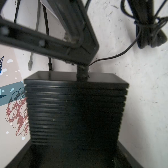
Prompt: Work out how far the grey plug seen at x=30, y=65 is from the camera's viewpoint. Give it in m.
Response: 0.327 metres.

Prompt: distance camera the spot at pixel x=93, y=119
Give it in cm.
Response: 6.6 centimetres.

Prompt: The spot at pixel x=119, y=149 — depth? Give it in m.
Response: 0.075 metres.

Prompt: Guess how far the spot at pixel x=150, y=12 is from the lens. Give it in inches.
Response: 2.9 inches.

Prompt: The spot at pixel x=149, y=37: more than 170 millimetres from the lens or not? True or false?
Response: False.

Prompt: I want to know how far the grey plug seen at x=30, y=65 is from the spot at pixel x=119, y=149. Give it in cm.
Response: 35.6 centimetres.

